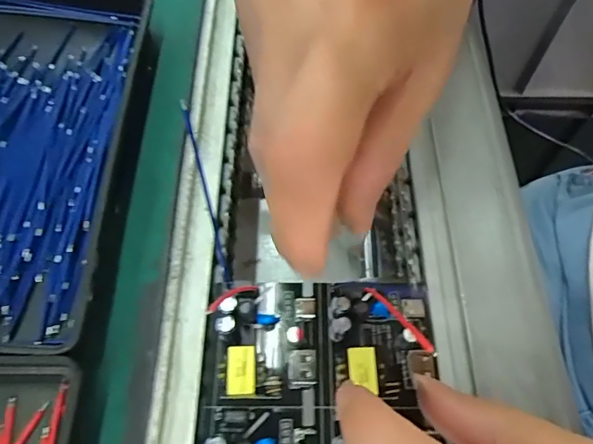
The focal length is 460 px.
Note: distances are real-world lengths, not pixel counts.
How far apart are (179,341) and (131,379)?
0.074ft

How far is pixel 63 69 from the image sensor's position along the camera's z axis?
0.228m

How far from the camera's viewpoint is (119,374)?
174mm

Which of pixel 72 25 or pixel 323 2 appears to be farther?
pixel 72 25

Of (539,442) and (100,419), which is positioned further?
(100,419)

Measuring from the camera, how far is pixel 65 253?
187 mm

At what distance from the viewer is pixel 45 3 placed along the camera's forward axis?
0.244 m

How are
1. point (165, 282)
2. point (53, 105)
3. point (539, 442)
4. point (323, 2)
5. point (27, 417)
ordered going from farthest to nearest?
1. point (53, 105)
2. point (165, 282)
3. point (27, 417)
4. point (539, 442)
5. point (323, 2)

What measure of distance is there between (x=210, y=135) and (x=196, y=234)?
0.180 feet

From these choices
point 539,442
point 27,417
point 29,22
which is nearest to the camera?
point 539,442

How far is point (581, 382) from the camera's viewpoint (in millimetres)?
295

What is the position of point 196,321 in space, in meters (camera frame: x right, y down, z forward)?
(-0.041, 0.041, 0.191)

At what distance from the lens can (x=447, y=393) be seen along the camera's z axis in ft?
0.484

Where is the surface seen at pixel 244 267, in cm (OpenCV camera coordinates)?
(-3.6, 3.1, 31.9)

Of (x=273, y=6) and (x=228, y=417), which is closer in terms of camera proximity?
(x=273, y=6)

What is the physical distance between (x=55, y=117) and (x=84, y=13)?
0.075m

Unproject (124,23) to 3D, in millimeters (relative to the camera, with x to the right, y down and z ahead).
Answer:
(-95, -110, 254)

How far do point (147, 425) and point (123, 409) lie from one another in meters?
0.011

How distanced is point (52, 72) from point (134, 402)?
162 millimetres

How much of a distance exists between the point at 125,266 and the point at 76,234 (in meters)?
0.024

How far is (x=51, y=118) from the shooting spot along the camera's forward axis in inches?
8.33

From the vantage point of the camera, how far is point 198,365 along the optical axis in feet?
0.600

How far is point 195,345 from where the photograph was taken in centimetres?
18.6
